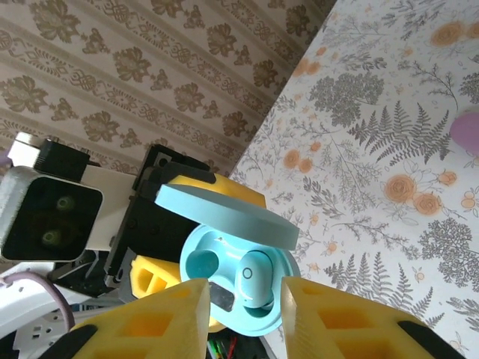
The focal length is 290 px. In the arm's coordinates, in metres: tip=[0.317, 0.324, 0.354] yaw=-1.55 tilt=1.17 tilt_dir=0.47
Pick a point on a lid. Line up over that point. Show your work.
Lid: at (235, 217)
Going straight down, the gripper lands: right of the image
Offset right in the image ~ 0.009 m (measured parallel to the ground, though from here the point appears left of the landing spot)
Offset up in the image ~ 0.019 m
Image right, in the arm's axes = (cos(yaw), sin(yaw)) = (cos(-1.55), sin(-1.55)) = (0.021, -1.000)
Image up, in the arm's axes = (-sin(yaw), cos(yaw)) = (1.000, 0.021)
Move = offset right * image right + offset up * image up = 0.009 * (0.021, -1.000) + 0.019 * (1.000, 0.021) = (0.019, -0.009) m
Goal = tip + move = (0.317, 0.324) + (0.019, -0.009) = (0.336, 0.315) m
Distance to move = sqrt(0.019**2 + (-0.009)**2) = 0.021 m
Lined up before the move (within 0.02 m)? 0.021 >= 0.02, so no
